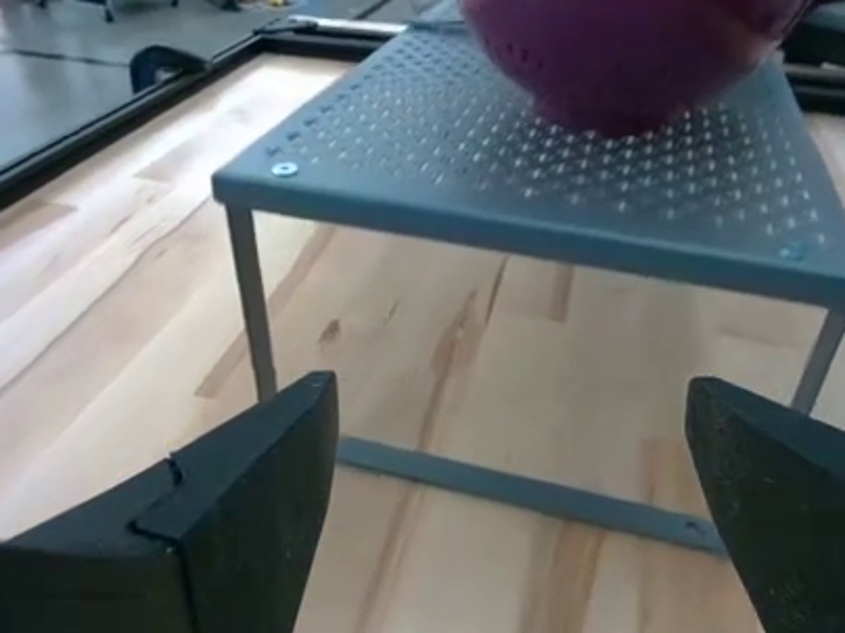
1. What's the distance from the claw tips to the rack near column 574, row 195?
About 0.150 m from the rack near column 574, row 195.
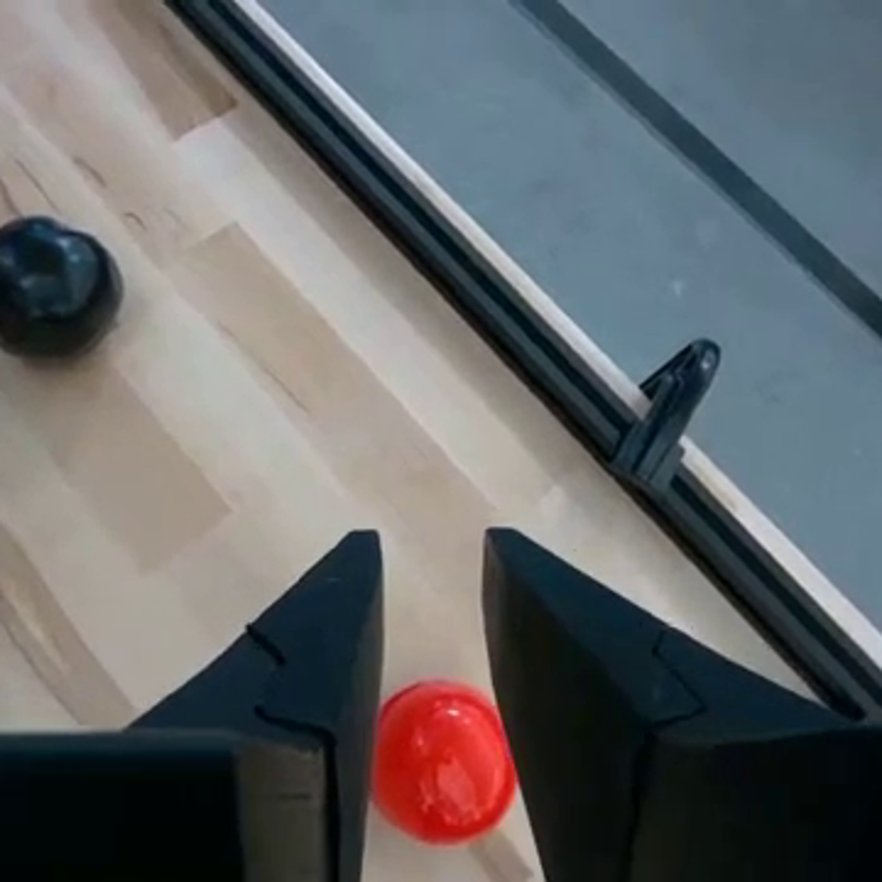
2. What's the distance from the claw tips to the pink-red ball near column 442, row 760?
About 0.186 m from the pink-red ball near column 442, row 760.
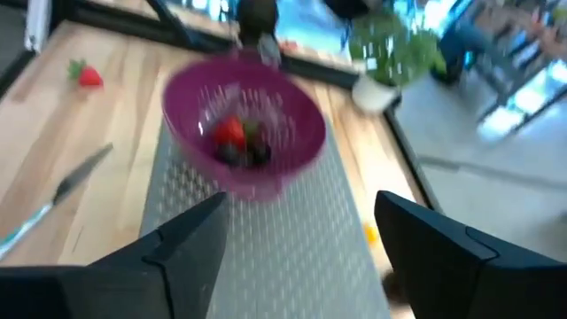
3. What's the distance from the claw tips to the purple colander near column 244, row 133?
About 0.201 m from the purple colander near column 244, row 133.
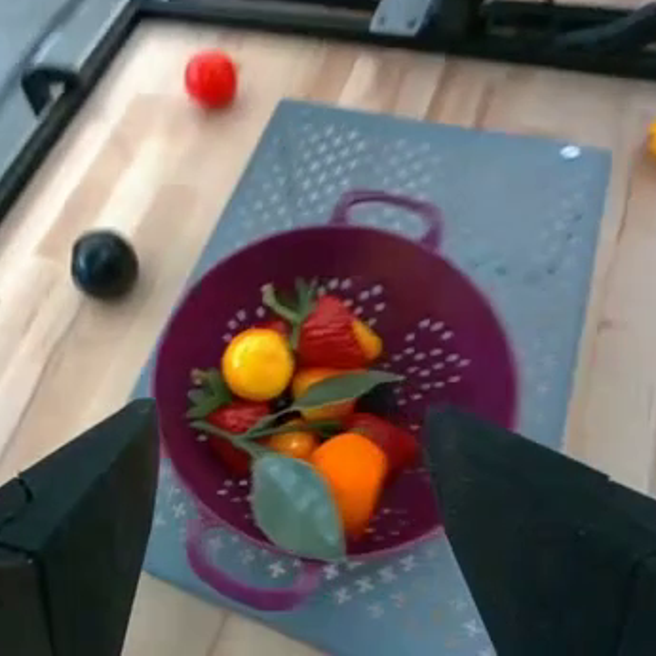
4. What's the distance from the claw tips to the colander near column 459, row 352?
About 0.196 m from the colander near column 459, row 352.
